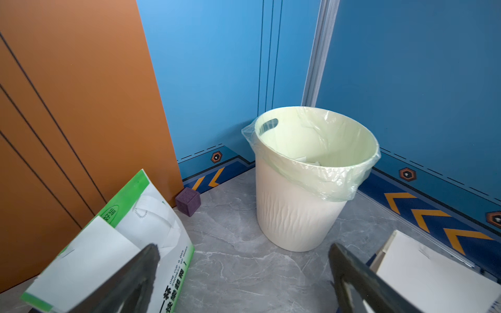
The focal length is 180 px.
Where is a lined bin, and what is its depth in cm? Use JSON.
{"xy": [298, 206], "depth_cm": 37.1}
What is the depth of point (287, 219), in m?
0.409
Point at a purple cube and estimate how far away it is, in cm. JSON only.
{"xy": [188, 201], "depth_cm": 55.0}
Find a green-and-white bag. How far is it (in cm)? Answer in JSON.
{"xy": [167, 260], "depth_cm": 36.3}
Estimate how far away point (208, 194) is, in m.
0.644
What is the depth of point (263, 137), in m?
0.490
